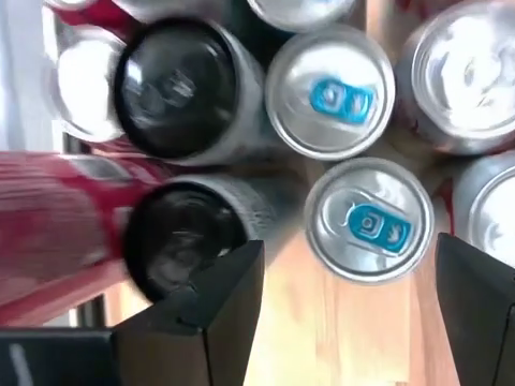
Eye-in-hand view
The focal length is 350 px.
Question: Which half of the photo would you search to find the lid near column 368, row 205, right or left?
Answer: right

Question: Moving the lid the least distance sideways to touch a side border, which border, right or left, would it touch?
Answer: right

